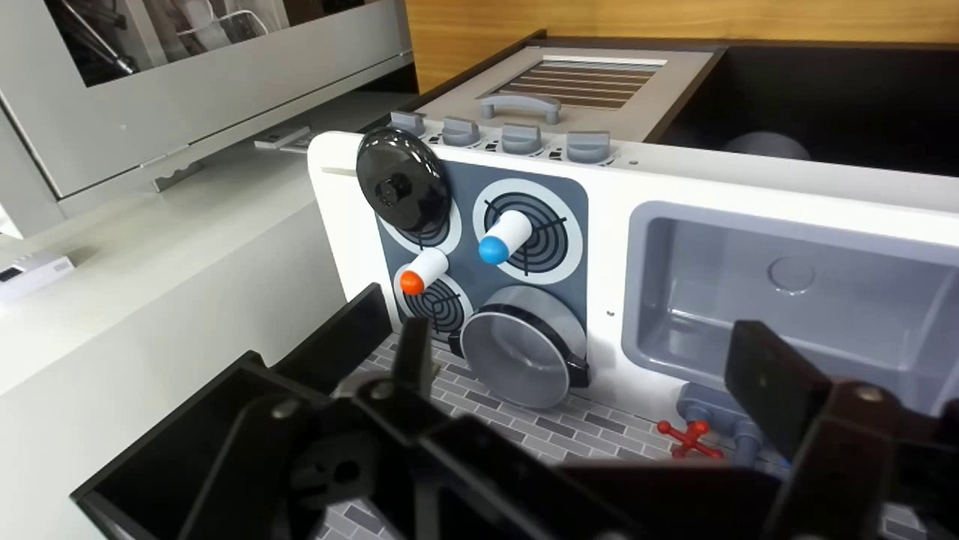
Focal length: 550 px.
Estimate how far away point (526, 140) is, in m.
0.541
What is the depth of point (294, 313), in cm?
101.5
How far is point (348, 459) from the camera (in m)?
0.113
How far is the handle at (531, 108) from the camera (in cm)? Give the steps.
Physical size ≈ 9.4 cm
Edge pixels: (480, 103), (559, 111)
Size in pixels = √((559 − 480)² + (111 − 103)²) = 79 px
Depth = focal length × physical size ÷ size in pixels = 550 × 9.4 ÷ 79 = 65.4 cm
